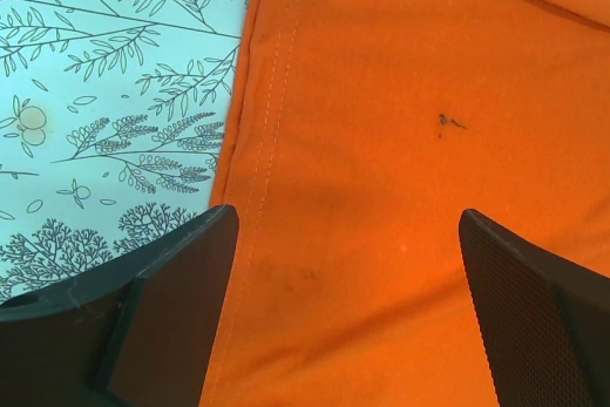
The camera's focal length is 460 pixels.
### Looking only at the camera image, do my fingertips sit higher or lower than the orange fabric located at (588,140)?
Lower

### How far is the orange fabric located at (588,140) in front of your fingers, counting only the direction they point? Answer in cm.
About 8.0 centimetres

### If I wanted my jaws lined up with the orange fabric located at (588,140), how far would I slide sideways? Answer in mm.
Right 125 millimetres

